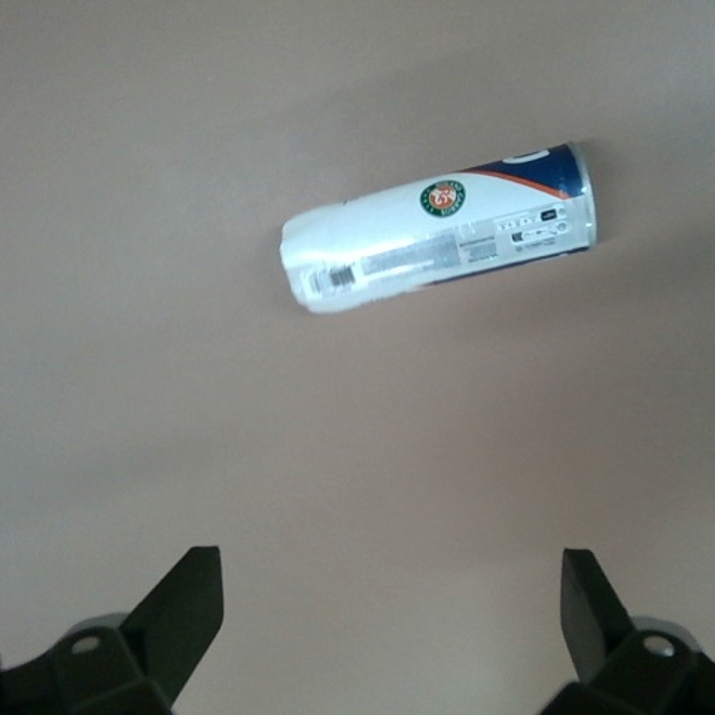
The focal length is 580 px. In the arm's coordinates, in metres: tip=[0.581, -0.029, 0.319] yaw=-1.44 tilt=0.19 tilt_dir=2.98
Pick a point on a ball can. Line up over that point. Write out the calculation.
Ball can: at (438, 246)
Spot straight below the gripper: (435, 335)
Offset right in the image ≈ 0.006 m
Offset up in the image ≈ 0.077 m
Image right, in the arm's axes = (cos(yaw), sin(yaw)) = (cos(-1.44), sin(-1.44)) = (0.130, -0.991)
Image up, in the arm's axes = (-sin(yaw), cos(yaw)) = (0.991, 0.130)
Move = offset right × image right + offset up × image up = 0.006 × (0.130, -0.991) + 0.077 × (0.991, 0.130) = (0.077, 0.004) m
New position = tip + move = (0.581, -0.029) + (0.077, 0.004) = (0.658, -0.025) m
Length of the move = √(0.077² + 0.004²) = 0.077 m
Lined up to begin with (within 0.02 m)? 0.077 ≥ 0.02, so no
